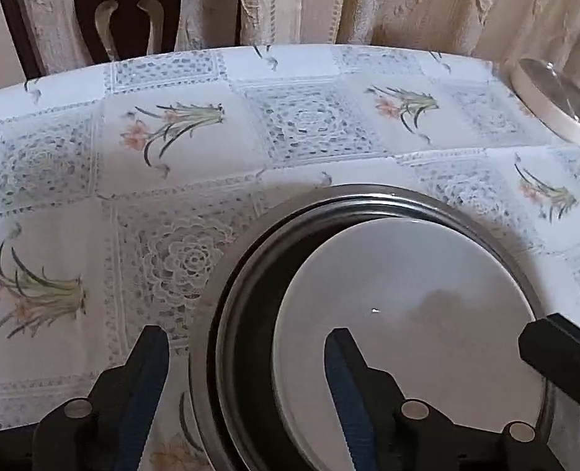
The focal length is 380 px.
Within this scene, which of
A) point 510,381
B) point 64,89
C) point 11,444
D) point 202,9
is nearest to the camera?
point 11,444

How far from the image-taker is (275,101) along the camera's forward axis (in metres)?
0.291

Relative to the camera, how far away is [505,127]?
1.114 ft

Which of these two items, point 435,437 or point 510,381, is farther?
point 510,381

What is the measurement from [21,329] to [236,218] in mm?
139

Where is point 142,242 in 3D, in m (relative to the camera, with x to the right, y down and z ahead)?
(-0.082, 0.004, 0.203)

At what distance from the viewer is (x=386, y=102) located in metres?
0.317

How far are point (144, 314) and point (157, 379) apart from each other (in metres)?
0.090

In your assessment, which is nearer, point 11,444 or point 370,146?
point 11,444

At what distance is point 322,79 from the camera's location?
0.320 metres

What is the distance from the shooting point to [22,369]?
15.0cm

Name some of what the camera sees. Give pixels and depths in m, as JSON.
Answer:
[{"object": "steel-grey metal basin", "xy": [218, 375], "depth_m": 0.126}]

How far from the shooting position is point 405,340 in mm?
167

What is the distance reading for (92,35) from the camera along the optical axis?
0.469m

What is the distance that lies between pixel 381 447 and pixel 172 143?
0.764ft

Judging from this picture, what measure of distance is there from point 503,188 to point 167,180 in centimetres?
26.2

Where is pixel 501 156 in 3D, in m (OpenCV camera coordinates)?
(0.197, -0.071, 0.308)

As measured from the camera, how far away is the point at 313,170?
0.255 m
